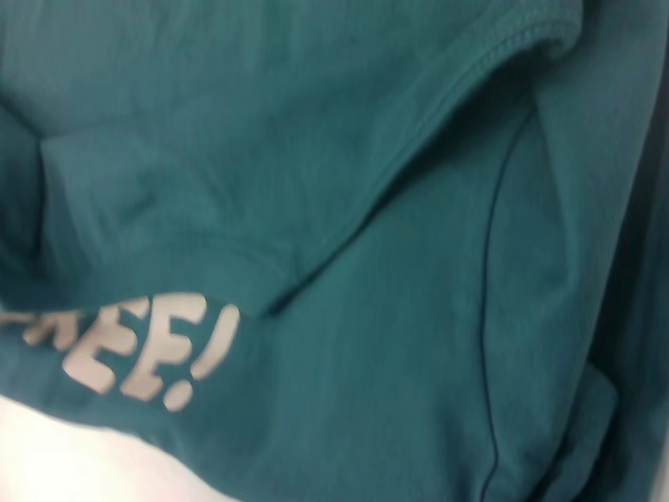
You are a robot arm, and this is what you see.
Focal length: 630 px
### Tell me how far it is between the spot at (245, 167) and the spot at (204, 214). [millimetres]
31 millimeters

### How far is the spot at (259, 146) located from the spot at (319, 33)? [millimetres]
54 millimeters

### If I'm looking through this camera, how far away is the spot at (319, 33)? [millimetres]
267 millimeters

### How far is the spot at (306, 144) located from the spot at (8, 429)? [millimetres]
261 millimeters

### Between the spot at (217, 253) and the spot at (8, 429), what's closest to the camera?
the spot at (217, 253)

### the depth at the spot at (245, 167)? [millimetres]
283 millimeters

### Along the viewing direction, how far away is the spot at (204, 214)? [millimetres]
293 millimeters

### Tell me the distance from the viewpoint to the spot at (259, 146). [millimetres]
278 millimeters

